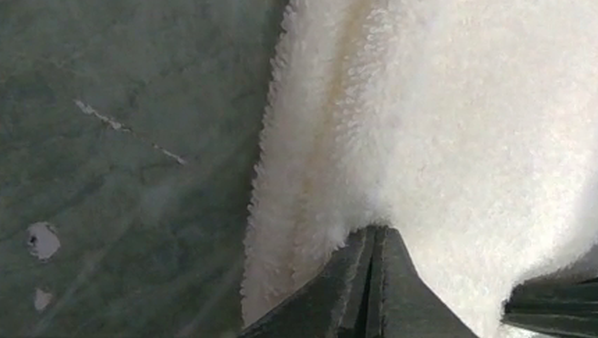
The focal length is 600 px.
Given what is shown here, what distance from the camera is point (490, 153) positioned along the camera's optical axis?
16.5cm

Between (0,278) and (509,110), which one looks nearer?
(0,278)

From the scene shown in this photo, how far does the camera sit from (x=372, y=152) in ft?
0.436

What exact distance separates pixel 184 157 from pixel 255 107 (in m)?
0.017

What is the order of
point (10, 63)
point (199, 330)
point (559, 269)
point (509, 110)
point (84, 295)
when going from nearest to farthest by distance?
point (10, 63) < point (84, 295) < point (199, 330) < point (509, 110) < point (559, 269)

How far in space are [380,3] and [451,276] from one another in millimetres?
92

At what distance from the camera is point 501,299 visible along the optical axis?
0.205 meters

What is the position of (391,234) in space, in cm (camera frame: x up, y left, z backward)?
(-1.5, -2.1, -13.4)

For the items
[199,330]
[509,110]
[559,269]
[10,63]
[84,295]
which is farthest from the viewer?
[559,269]

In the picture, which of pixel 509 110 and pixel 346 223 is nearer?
pixel 346 223

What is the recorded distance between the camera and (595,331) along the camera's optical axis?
7.46 inches

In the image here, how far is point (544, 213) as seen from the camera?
0.193m

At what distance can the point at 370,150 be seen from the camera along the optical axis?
133mm

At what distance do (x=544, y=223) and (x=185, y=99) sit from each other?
0.450ft

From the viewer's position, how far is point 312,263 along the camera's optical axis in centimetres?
13.2

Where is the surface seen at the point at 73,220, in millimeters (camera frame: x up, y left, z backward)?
(-9, 37, -107)

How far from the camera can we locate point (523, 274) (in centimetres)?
20.5

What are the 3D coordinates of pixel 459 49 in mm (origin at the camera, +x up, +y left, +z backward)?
(29, -39, -141)

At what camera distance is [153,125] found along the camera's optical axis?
0.109 metres

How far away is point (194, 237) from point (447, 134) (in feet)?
0.223

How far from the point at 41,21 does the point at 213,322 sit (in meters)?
0.072

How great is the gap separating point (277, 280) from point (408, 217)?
3.9cm

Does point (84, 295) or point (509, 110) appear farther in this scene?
point (509, 110)
